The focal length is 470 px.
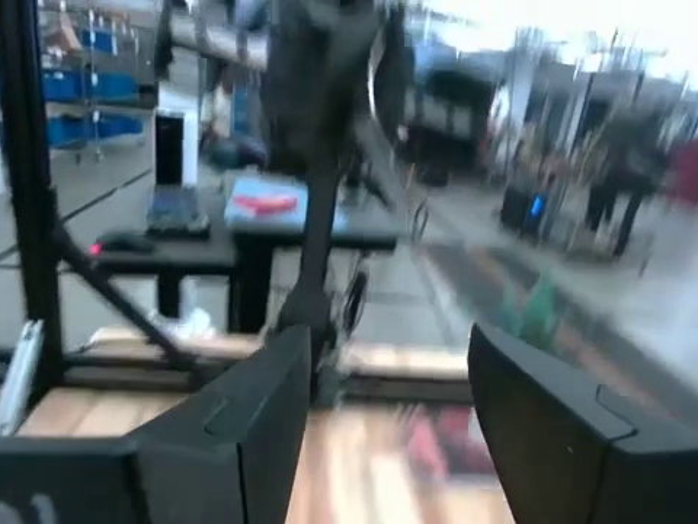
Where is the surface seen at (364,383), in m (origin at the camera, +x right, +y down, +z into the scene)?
(0.025, 0.196, 0.761)

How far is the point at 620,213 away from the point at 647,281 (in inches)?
36.26

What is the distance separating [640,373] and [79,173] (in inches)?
209.39

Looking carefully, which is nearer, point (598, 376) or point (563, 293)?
point (598, 376)

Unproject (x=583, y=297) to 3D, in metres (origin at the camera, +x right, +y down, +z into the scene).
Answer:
(1.885, 0.286, 3.787)

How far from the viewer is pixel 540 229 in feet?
17.077

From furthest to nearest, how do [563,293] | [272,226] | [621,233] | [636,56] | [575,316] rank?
[621,233]
[636,56]
[563,293]
[575,316]
[272,226]

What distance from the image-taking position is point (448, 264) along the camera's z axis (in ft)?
13.597

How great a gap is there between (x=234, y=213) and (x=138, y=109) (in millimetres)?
5146

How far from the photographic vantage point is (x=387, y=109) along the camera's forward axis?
0.259m

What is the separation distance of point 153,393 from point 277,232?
18.37 inches

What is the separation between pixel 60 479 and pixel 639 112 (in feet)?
18.260

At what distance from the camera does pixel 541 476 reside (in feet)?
0.241

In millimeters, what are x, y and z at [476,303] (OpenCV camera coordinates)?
(909, 297, 3384)

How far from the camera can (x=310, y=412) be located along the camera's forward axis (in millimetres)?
696

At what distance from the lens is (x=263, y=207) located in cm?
114.1

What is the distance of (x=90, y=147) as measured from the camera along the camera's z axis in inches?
206.25

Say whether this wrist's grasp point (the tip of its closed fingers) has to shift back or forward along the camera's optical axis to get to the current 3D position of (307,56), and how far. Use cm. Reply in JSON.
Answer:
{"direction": "forward", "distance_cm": 14.4}

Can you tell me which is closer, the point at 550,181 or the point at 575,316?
the point at 575,316

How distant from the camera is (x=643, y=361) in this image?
9.396 ft

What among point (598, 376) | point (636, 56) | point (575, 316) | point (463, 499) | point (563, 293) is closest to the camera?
point (463, 499)

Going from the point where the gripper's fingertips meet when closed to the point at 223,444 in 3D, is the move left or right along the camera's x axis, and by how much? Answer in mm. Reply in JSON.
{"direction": "left", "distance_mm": 25}

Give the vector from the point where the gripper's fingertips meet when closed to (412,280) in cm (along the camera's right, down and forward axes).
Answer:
(48.0, 12.2, 356.9)

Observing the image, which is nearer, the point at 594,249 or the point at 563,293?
the point at 563,293

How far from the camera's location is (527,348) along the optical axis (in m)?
0.091

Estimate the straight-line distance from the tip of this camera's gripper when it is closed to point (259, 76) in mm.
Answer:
211

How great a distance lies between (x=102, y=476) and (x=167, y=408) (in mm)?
699
